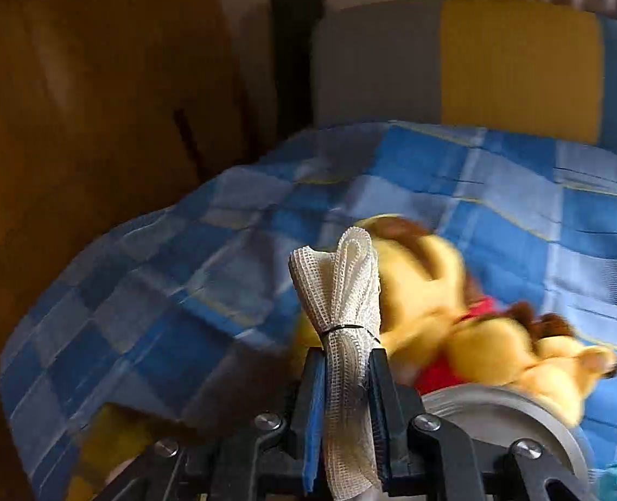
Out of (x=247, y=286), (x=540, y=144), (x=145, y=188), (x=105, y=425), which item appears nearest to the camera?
(x=105, y=425)

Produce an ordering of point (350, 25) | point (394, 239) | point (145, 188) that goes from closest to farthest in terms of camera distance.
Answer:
point (394, 239) → point (350, 25) → point (145, 188)

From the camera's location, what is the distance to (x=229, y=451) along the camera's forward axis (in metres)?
0.066

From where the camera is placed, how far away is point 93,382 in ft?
1.353

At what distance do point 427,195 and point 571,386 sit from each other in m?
0.360

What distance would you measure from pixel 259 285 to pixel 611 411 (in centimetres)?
47.3

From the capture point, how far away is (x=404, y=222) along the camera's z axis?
0.229 meters

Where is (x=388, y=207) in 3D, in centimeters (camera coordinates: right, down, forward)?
(11.9, -6.5, 48.4)

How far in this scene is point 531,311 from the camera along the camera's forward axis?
0.759 ft

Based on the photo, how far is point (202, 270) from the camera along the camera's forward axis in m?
0.532

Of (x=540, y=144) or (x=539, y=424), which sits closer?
(x=539, y=424)

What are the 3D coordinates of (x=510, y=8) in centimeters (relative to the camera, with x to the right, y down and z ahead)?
(41.5, -54.3, 48.4)

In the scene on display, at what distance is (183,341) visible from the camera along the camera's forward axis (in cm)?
42.6

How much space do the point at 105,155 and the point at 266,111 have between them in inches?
26.75

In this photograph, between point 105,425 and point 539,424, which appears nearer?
point 539,424

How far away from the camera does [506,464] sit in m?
0.057

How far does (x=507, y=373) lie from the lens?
14.1 centimetres

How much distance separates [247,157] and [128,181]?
1.824 ft

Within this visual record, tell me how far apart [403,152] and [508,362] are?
0.461 m

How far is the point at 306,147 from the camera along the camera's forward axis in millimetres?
712

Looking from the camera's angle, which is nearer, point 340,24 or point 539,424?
point 539,424

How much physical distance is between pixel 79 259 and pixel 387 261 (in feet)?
2.729

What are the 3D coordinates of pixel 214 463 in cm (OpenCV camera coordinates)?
(-2.5, 5.2, 6.8)
